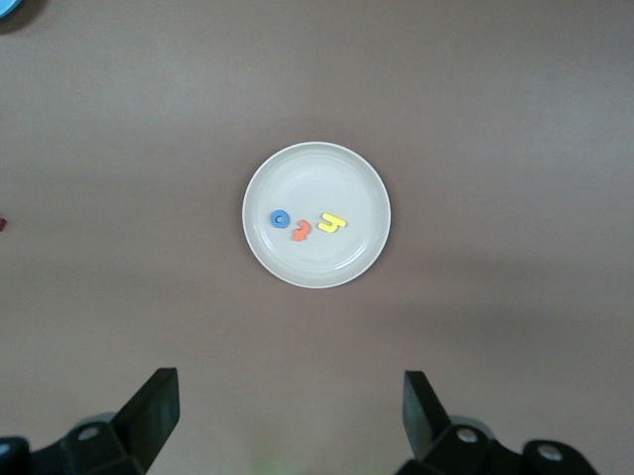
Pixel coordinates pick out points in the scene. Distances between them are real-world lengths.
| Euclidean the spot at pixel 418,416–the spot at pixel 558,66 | 52.7cm. |
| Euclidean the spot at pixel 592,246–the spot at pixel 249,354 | 51.9cm. |
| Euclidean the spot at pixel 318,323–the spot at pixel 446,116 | 34.1cm. |
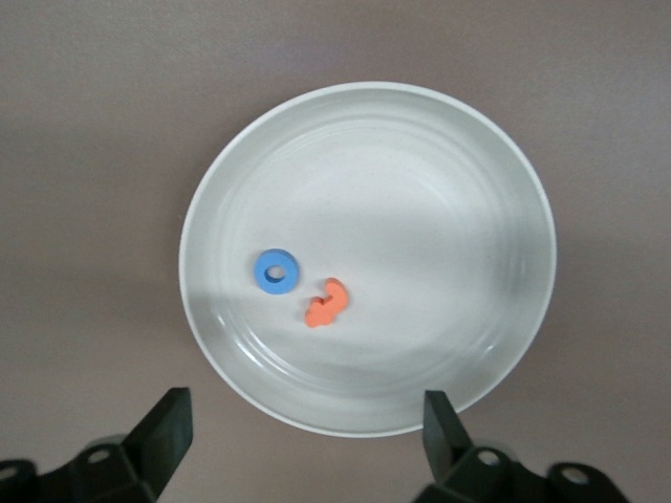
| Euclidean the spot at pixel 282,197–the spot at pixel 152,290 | 9.8cm. |
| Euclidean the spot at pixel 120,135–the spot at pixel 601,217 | 27.3cm. |
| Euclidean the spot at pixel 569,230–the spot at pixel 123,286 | 26.5cm. |
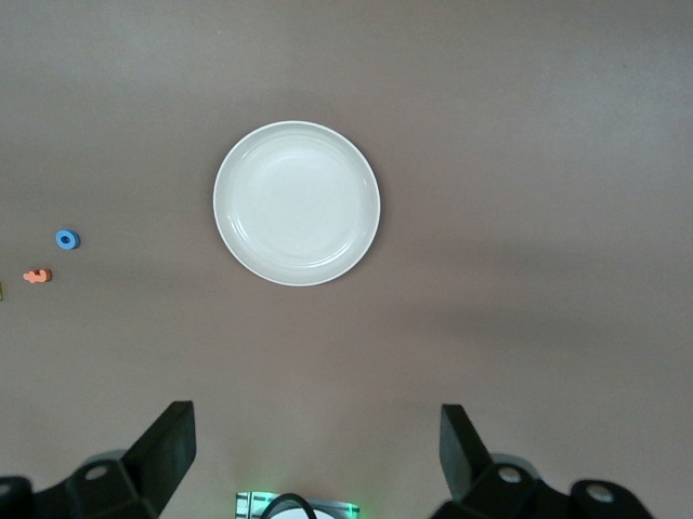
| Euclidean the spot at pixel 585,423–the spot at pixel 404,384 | 27.4cm. |
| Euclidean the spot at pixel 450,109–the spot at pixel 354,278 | 23.7cm. |
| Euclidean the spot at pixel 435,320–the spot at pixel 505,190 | 19.0cm. |
